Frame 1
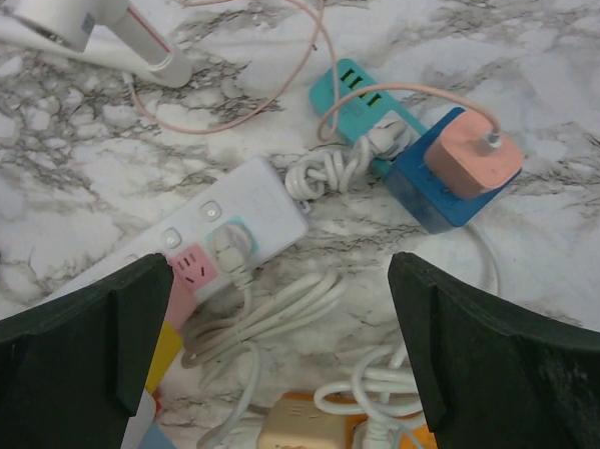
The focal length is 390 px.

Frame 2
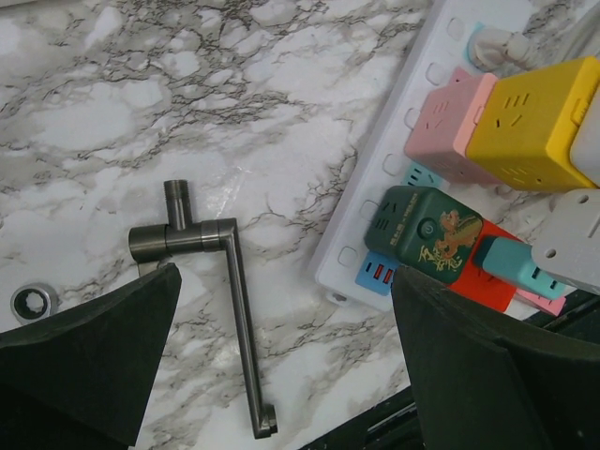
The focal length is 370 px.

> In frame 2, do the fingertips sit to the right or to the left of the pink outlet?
left
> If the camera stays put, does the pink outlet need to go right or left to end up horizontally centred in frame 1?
right
